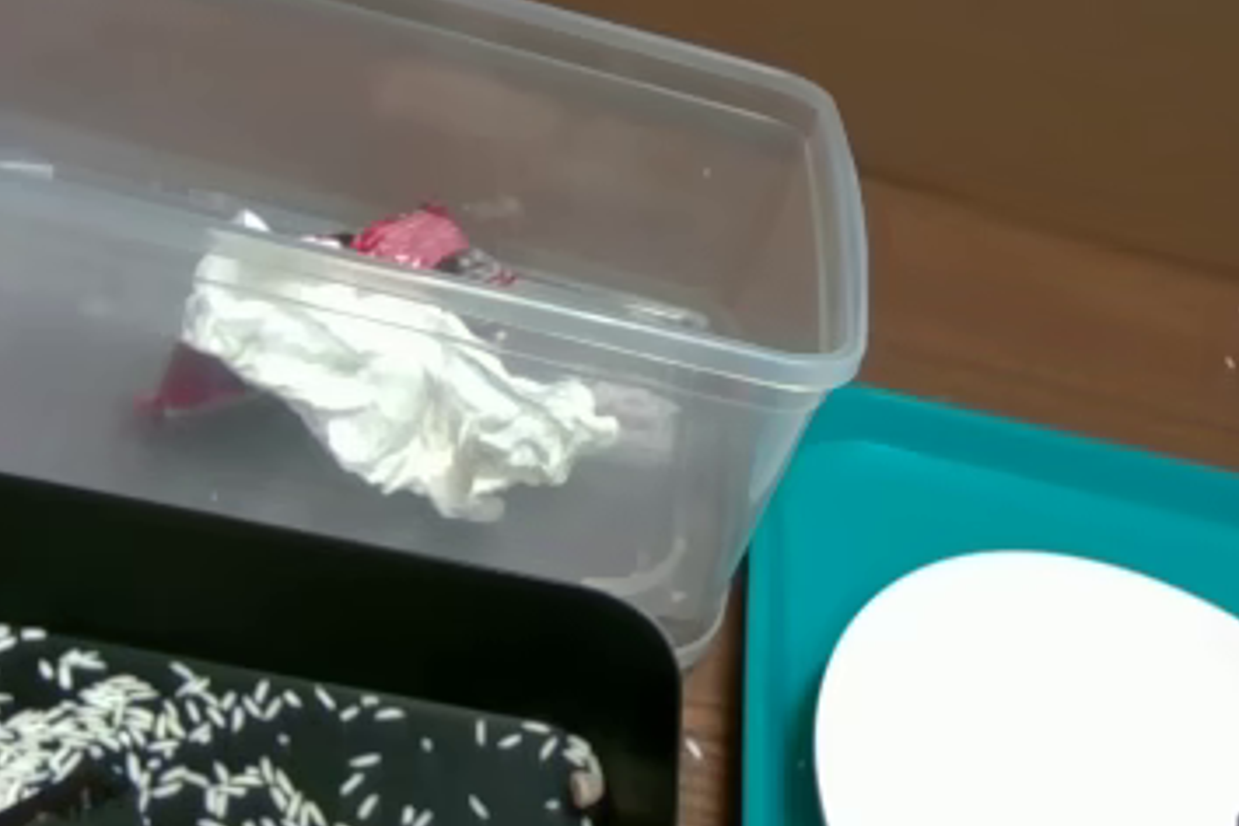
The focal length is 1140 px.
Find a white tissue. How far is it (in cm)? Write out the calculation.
Position in the image: (449, 428)
Edges: (197, 286), (562, 478)
Size in the image = sqrt((562 - 197)^2 + (478 - 286)^2) = 412 px
Physical size ≈ 9.2 cm
Depth = focal length * physical size / size in the image = 1140 * 9.2 / 412 = 25.5 cm
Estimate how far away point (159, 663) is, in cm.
26.8
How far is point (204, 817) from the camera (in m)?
0.242
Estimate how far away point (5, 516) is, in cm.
25.3
